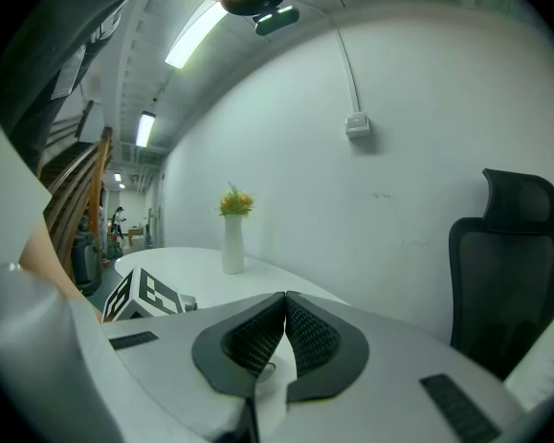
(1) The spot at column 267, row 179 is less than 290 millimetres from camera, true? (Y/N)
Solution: N.
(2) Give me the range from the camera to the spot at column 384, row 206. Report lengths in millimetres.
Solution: 364 millimetres.
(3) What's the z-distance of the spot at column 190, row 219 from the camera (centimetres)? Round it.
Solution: 133 centimetres.
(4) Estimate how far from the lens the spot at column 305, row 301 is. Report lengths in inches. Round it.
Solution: 3 inches.
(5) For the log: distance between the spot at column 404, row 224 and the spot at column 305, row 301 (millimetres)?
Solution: 427 millimetres.
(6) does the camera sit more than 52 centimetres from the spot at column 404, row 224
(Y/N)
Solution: N.
